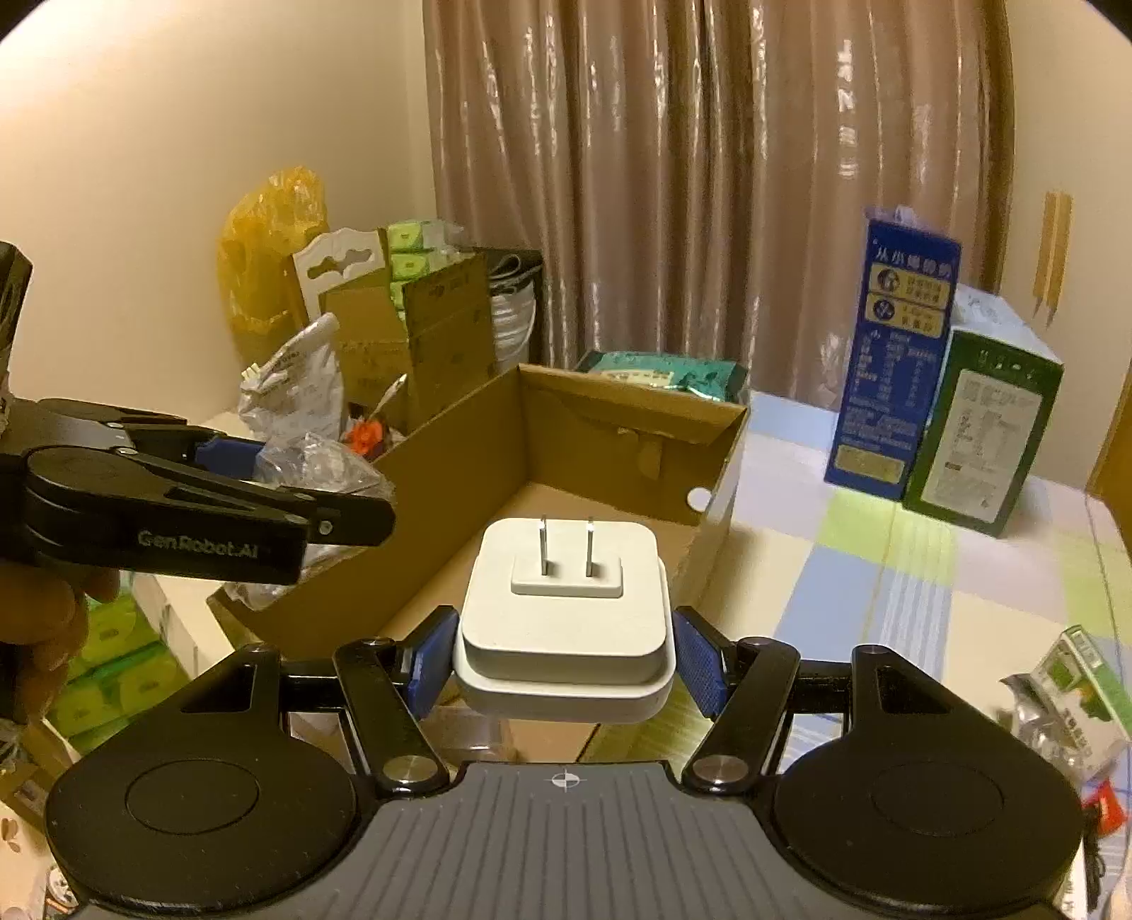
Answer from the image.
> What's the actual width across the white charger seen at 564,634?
5.0 cm
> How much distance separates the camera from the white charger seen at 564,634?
11.7 cm
